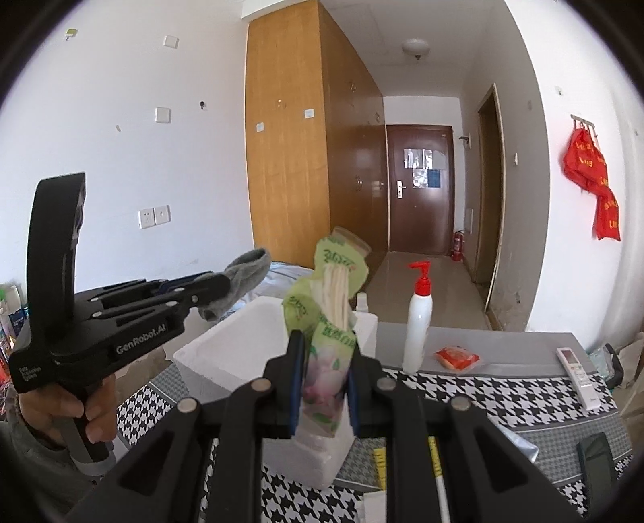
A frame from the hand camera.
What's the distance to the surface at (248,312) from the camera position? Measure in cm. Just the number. 31.7
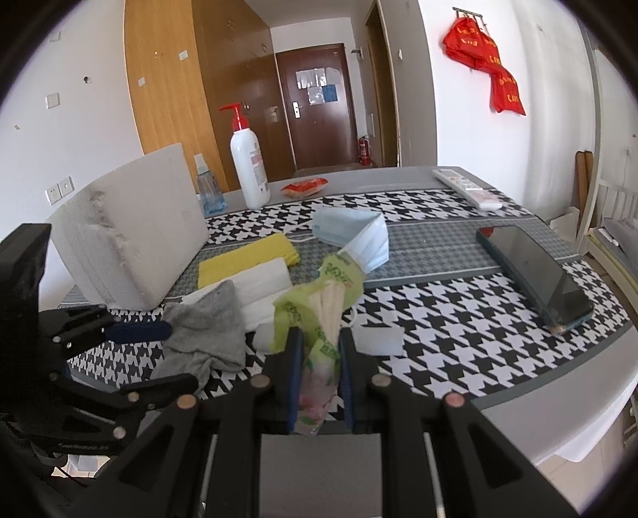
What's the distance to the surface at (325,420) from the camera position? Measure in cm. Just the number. 12.6
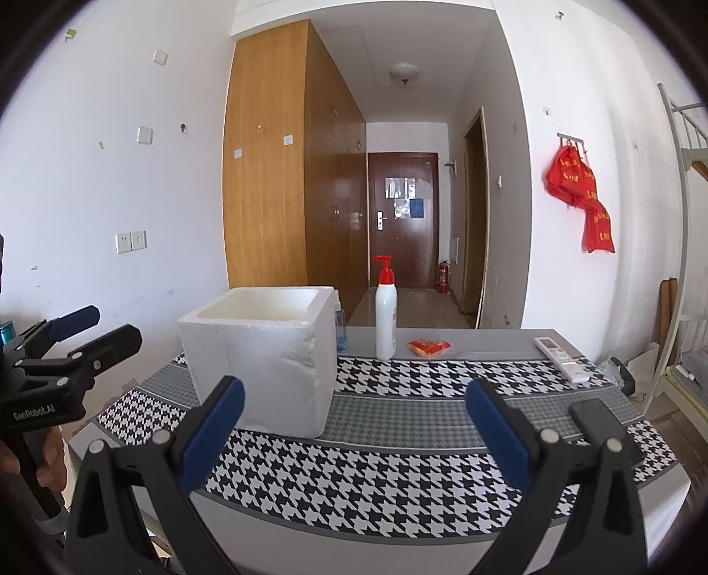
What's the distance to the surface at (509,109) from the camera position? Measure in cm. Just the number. 115.1
